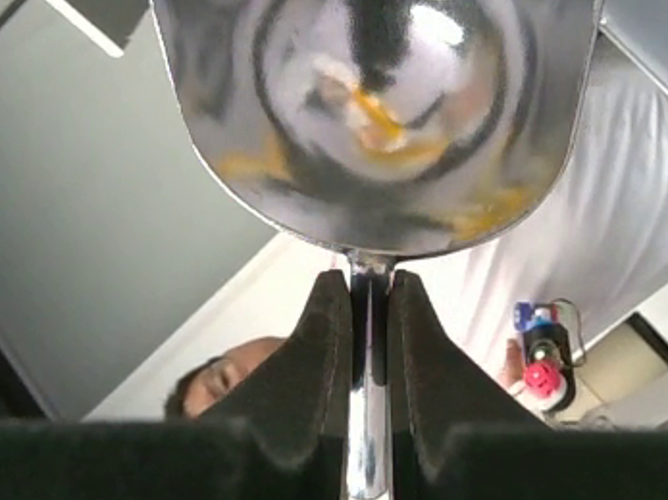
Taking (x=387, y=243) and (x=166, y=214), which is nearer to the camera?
(x=387, y=243)

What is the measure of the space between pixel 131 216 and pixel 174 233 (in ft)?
0.625

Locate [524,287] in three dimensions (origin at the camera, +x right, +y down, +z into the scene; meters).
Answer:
(0.259, 0.050, 1.021)

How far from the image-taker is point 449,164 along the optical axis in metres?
0.117

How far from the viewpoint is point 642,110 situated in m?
0.924

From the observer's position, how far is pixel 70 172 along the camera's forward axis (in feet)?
9.842

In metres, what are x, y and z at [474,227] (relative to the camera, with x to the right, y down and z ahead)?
(0.023, -0.004, 0.120)

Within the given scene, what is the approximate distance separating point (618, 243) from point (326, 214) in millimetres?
934

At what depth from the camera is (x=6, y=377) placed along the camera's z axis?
316.6 centimetres

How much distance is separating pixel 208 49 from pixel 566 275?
955 millimetres

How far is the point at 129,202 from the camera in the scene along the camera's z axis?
9.604ft

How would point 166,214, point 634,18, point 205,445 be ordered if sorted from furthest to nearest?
1. point 166,214
2. point 634,18
3. point 205,445

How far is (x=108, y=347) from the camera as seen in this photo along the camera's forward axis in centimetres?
304.6

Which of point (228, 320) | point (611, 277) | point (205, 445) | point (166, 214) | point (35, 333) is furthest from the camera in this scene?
point (35, 333)

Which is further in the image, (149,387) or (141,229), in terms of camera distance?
(141,229)

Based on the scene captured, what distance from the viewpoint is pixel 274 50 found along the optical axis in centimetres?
10.8

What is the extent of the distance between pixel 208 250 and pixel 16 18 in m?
1.229

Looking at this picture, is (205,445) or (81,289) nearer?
(205,445)

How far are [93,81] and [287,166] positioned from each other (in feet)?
9.812

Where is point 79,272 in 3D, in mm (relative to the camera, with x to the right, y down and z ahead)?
(-992, 82, 3045)

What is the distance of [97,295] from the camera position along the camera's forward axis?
9.959 ft

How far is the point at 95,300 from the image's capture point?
119.66 inches

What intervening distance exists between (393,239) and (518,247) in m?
0.922
